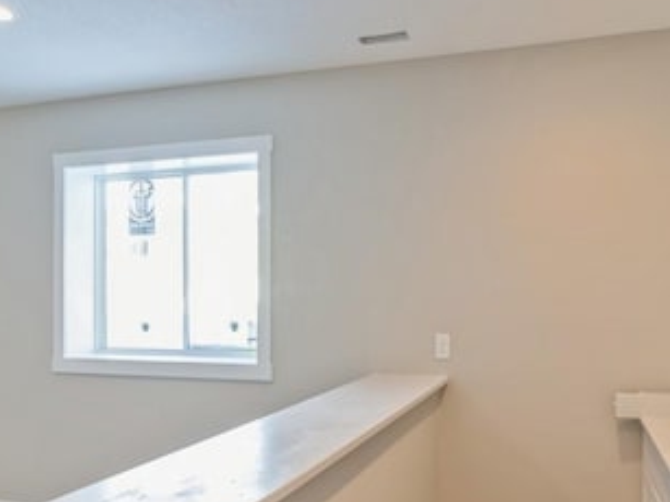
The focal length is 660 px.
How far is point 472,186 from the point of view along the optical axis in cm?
324

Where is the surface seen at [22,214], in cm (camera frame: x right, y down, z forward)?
(-193, -20, 419)

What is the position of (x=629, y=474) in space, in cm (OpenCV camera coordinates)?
(137, 105, 291)

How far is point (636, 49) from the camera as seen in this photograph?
305 cm

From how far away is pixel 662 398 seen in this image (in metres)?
2.79

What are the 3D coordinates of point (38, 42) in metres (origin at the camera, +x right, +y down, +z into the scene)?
(-1.38, -0.96, 3.24)

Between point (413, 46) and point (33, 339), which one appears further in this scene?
point (33, 339)

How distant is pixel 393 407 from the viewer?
233 centimetres

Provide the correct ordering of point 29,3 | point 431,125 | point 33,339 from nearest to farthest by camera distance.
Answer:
point 29,3
point 431,125
point 33,339

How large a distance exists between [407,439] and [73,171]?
2.71m

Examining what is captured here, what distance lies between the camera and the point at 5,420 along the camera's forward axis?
13.6 ft

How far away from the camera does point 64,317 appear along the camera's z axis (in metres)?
4.03

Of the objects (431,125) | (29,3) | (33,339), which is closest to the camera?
(29,3)

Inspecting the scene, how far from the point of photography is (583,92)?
310cm

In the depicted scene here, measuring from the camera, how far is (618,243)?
3006 mm

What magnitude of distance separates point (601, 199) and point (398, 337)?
3.85 feet

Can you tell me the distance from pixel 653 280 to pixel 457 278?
35.4 inches

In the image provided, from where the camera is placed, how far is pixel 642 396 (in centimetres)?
281

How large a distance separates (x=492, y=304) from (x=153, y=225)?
215 cm

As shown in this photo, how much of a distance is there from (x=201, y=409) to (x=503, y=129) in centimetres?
222

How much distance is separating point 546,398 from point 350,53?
1929mm

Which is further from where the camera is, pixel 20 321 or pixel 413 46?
pixel 20 321
